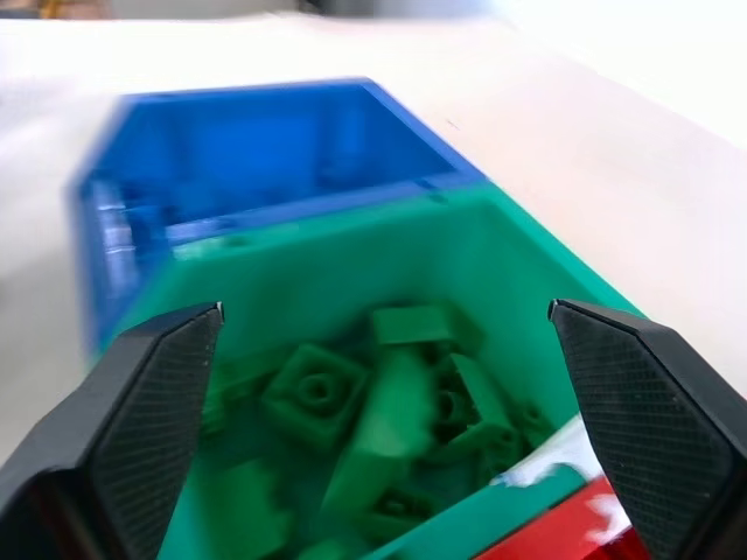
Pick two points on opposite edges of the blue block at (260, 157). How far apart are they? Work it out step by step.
Actual size ≈ 18.3 cm
Edges: (78, 238), (393, 99)
Apparent size = √((393 − 78)² + (238 − 99)²) = 344 px
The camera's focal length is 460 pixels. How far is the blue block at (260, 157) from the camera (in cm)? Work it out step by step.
Distance = focal length × actual size / apparent size = 460 × 18.3 / 344 = 24.5 cm
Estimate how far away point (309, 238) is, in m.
0.171
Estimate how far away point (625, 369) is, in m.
0.075
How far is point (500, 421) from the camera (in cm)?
18.1
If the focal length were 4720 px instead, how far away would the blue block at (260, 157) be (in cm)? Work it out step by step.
Distance = focal length × actual size / apparent size = 4720 × 18.3 / 344 = 251.1 cm
